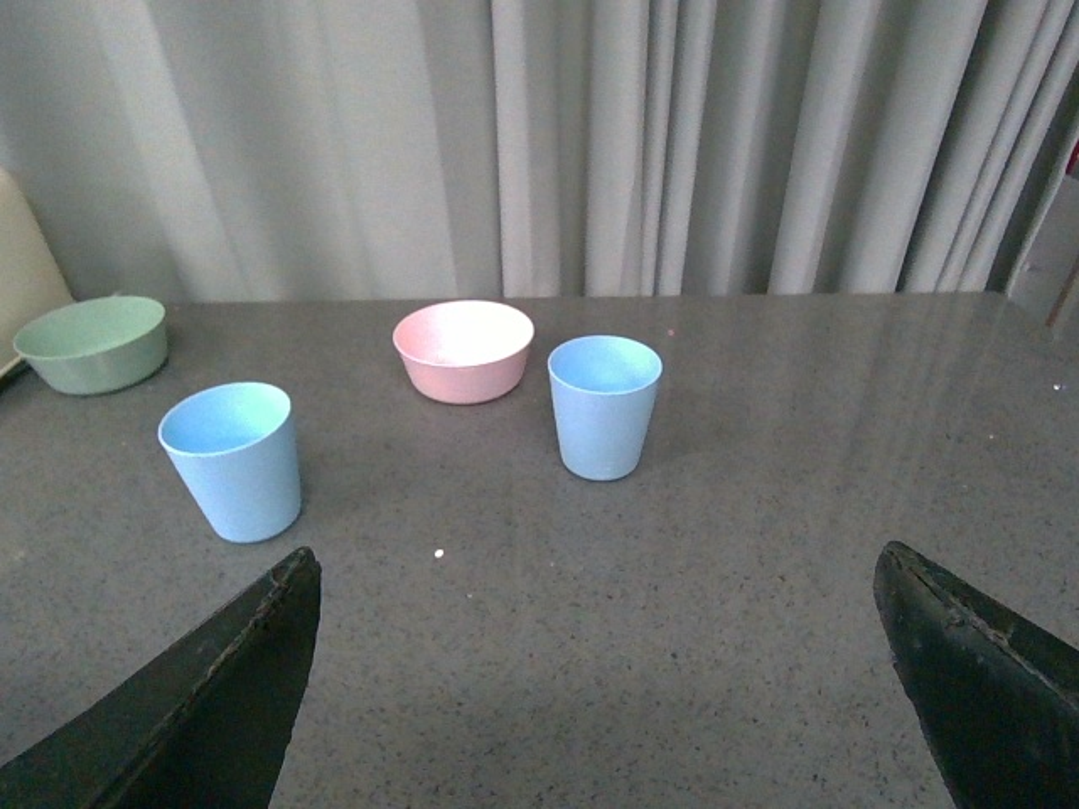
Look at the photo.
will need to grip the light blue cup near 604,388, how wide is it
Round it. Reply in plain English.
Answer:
The physical width of the light blue cup near 604,388 comes out to 6 cm.
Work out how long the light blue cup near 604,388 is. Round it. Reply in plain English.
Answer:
The longest measurement of the light blue cup near 604,388 is around 10 cm.
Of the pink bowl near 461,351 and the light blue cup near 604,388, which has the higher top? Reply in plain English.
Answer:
The one that's taller is the light blue cup.
